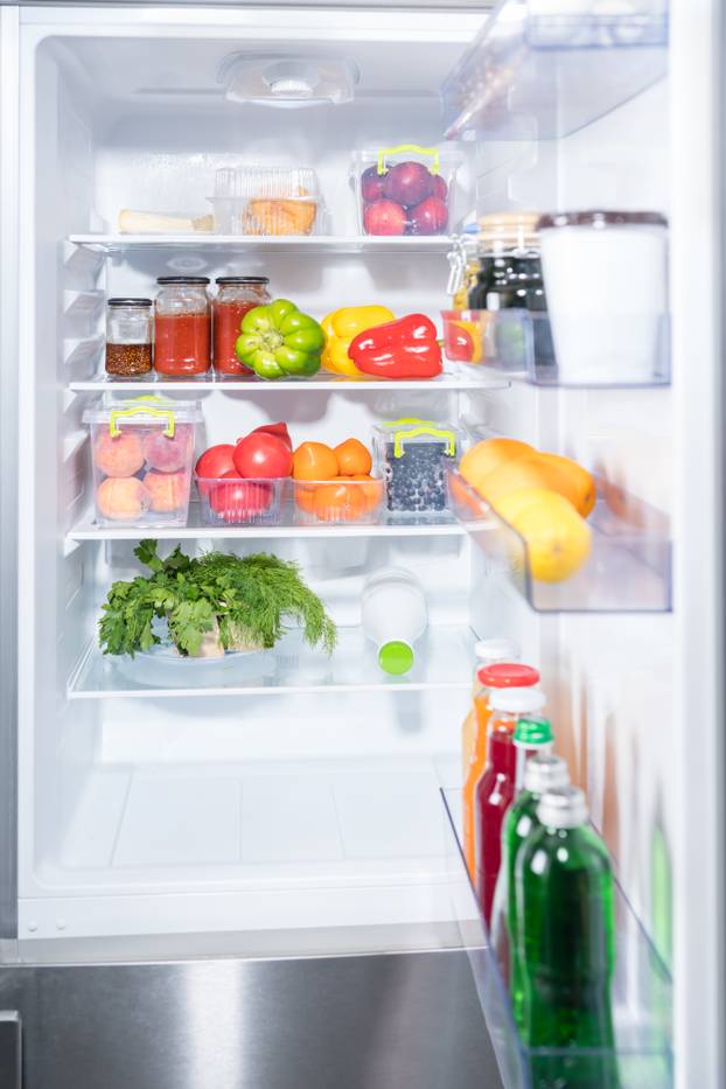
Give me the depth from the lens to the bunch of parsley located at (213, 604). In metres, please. approx. 2.387 m
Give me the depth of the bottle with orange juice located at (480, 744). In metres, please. approx. 1.742 m
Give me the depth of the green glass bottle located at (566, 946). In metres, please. approx. 1.431 m
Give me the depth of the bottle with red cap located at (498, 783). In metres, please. approx. 1.645 m
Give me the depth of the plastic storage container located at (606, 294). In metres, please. approx. 1.432 m
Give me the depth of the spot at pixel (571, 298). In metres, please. approx. 1.456 m
